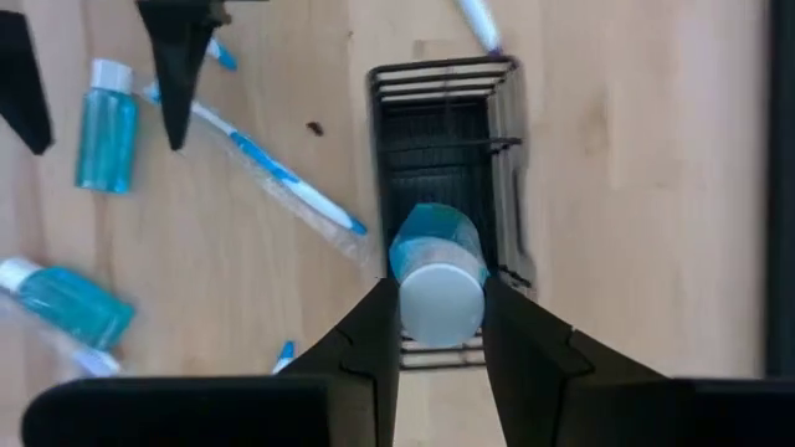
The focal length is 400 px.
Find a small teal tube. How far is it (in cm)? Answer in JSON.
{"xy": [106, 157], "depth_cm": 27.7}
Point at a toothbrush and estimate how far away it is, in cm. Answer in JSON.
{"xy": [321, 204], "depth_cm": 28.7}
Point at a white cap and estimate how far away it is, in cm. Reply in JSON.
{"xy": [112, 73], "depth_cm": 27.3}
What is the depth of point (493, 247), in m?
0.29
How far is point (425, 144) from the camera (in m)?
0.28
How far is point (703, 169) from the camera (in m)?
0.29
